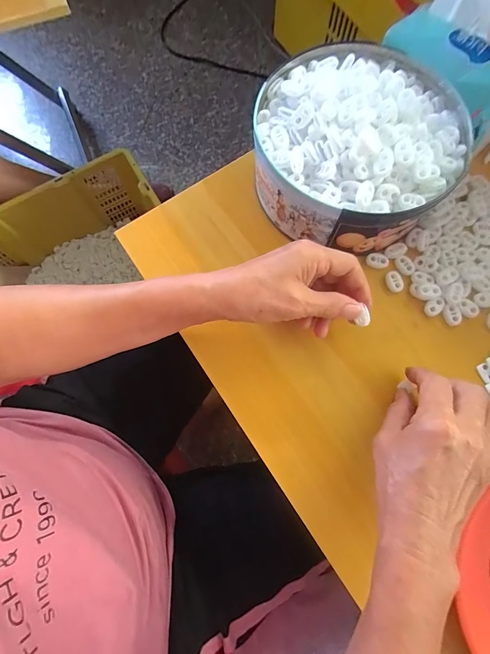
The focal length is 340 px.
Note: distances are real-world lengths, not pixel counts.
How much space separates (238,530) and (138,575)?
0.589 feet

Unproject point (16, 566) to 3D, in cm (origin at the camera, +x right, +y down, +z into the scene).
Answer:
(-13.8, 14.4, 20.5)

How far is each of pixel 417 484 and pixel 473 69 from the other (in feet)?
1.200

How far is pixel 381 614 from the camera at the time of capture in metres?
0.221

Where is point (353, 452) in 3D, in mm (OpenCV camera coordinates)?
(98, 113, 309)

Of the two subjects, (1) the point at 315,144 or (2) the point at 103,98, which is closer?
(1) the point at 315,144

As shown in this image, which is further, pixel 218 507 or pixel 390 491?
pixel 218 507

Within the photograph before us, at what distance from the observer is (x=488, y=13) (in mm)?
295

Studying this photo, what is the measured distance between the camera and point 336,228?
31.2 cm

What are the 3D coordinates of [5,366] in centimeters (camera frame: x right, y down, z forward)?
(-20.2, 3.3, 28.8)

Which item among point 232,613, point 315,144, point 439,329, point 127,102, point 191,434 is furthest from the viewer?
point 127,102

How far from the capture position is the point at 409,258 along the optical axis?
35.1 cm

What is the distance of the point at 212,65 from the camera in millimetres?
1074

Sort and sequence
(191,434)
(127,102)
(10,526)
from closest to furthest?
1. (10,526)
2. (191,434)
3. (127,102)

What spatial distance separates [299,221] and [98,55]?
1179 millimetres

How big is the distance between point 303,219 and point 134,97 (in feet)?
3.319

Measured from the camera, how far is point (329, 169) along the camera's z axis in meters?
0.295

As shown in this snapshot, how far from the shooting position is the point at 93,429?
15.57 inches

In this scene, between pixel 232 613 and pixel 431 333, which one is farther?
pixel 232 613

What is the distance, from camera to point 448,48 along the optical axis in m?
0.319

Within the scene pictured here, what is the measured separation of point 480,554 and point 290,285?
0.909 feet

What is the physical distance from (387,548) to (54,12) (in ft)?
2.286

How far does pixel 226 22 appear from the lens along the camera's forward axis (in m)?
1.080
